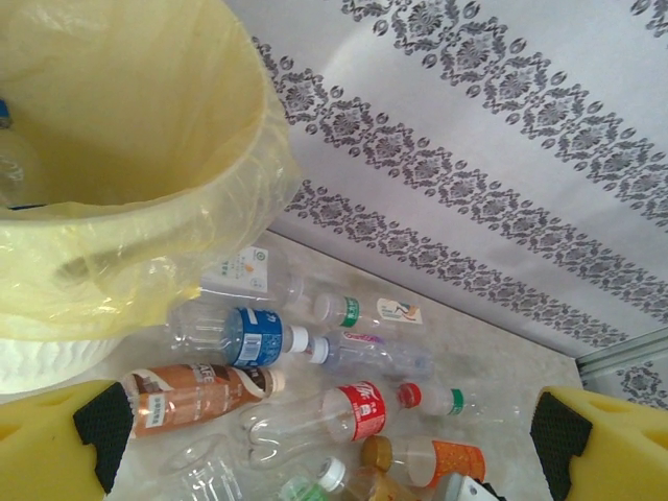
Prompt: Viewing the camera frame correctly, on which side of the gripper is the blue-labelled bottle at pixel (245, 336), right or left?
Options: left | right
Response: left

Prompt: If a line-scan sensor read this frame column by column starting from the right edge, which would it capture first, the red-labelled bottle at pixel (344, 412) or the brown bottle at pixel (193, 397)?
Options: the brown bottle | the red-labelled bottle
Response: the red-labelled bottle

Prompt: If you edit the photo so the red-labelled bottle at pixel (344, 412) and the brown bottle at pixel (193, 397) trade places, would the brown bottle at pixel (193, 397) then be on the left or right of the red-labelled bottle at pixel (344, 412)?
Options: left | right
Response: right

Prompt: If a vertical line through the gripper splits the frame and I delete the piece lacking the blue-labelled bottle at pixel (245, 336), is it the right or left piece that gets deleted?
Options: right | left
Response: right

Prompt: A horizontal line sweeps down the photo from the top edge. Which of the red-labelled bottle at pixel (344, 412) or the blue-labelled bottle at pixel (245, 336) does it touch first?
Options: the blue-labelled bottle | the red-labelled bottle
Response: the blue-labelled bottle

